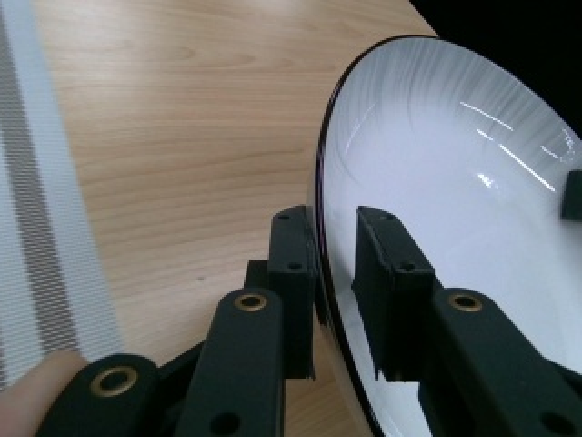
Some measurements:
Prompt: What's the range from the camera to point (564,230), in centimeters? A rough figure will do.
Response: 18 cm

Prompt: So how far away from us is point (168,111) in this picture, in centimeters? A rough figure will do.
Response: 24 cm

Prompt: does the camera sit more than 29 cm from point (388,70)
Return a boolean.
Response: false

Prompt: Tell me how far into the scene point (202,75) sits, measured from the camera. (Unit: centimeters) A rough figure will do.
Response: 27 cm

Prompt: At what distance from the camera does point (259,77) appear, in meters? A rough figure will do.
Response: 0.30 m

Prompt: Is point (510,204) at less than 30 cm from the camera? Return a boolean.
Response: true

